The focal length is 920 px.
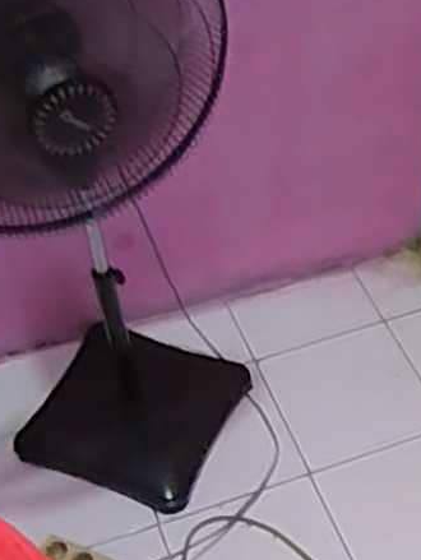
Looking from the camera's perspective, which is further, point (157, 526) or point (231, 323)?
point (231, 323)

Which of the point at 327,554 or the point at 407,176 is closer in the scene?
the point at 327,554

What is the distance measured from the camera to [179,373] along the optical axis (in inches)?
72.46

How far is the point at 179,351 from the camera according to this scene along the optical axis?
1877 millimetres

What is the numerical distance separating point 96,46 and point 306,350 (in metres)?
0.989

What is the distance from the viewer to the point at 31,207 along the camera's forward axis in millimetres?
1212

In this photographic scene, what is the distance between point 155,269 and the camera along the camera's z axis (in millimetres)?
1937

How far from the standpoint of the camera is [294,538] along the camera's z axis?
63.64 inches

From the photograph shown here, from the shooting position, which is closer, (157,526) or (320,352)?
(157,526)

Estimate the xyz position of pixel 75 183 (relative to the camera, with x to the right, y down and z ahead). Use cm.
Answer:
(-16.2, -11.4, 116.4)

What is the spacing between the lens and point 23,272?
67.60 inches

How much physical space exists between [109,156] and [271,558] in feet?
2.700

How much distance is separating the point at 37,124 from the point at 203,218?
84.4 cm

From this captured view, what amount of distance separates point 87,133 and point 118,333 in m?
0.773

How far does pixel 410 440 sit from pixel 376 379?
0.157m

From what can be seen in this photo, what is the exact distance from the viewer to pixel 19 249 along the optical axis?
65.44 inches

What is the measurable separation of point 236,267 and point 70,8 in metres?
1.021

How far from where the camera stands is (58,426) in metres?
1.743

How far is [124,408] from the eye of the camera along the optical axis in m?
1.770

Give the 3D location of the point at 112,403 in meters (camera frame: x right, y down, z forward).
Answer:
(-0.187, 0.239, 1.777)

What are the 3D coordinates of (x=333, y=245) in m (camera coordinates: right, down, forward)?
(0.271, -0.074, 2.040)
